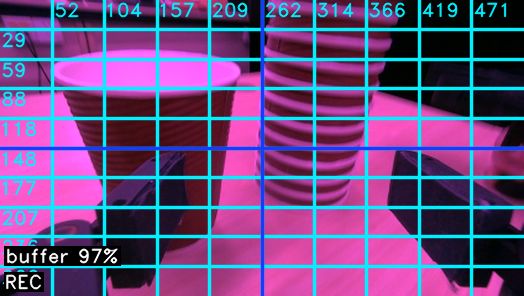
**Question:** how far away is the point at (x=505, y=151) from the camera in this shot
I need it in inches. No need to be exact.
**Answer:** 10in

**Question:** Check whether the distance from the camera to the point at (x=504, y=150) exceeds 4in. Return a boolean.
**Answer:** True

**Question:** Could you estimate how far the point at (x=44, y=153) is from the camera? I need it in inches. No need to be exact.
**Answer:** 10in

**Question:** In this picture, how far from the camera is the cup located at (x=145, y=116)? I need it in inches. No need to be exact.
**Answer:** 5in

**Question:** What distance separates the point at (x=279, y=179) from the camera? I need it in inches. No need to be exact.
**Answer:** 8in

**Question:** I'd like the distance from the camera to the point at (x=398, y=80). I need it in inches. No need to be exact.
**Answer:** 36in

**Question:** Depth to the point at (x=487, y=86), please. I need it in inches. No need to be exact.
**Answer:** 8in

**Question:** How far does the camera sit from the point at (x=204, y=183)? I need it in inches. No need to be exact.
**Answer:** 6in

